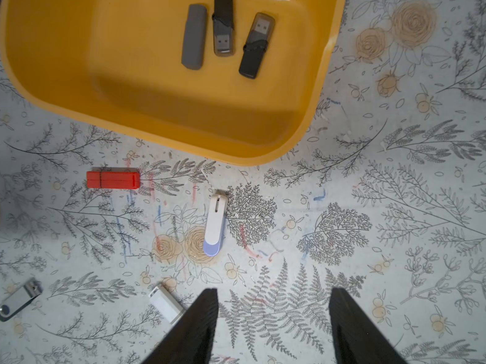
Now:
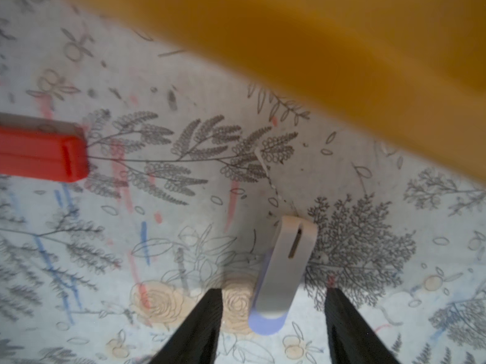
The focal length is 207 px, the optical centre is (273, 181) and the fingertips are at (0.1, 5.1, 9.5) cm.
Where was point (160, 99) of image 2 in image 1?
[166, 155]
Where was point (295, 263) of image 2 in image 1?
[218, 215]
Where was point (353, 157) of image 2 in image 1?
[239, 167]
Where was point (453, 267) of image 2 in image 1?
[298, 214]
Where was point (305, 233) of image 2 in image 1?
[220, 200]
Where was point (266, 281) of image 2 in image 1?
[207, 224]
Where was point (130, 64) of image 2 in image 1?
[156, 145]
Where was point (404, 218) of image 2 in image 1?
[267, 191]
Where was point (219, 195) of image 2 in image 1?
[188, 189]
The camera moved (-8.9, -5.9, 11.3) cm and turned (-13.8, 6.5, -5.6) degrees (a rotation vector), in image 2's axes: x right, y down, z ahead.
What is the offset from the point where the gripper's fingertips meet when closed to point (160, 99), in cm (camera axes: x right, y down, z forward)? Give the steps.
Same point in image 1: (166, 155)
Lens distortion: small
With the camera's turn undone = (166, 155) rotated by (13.8, -6.5, 5.6) degrees = (131, 84)
Disparity in x = 131 − 160 = -29 px
Pixels from centre = 131 − 273 = -142 px
Depth = (focal length × move right − pixels from centre × move ahead) / disparity = (207 × (-8.9) − (-142) × 11.3) / (-29) = (-1842.3 − (-1604.6)) / (-29) = -237.7 / (-29) = 8.2 cm
Right of the camera ≈ -4.5 cm
Down from the camera ≈ -3.1 cm
Offset = (right, down, depth) − fingertips = (-4.5, -3.1, 8.2) − (0.1, 5.1, 9.5) = (-4.6, -8.2, -1.3) cm
Between the fingers? no
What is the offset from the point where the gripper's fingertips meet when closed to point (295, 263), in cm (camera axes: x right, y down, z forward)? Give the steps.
Same point in image 1: (218, 215)
Lens distortion: small
With the camera's turn undone = (218, 215) rotated by (13.8, -6.5, 5.6) degrees = (192, 158)
Disparity in y = 158 − 263 = -105 px
Pixels from centre = 158 − 181 = -23 px
Depth = (focal length × move down − pixels from centre × move ahead) / disparity = (207 × (-5.9) − (-23) × 11.3) / (-105) = (-1221.3 − (-259.9)) / (-105) = -961.4 / (-105) = 9.2 cm
Right of the camera ≈ 1.0 cm
Down from the camera ≈ 3.4 cm
Offset = (right, down, depth) − fingertips = (1.0, 3.4, 9.2) − (0.1, 5.1, 9.5) = (0.9, -1.7, -0.3) cm
Between the fingers? maybe
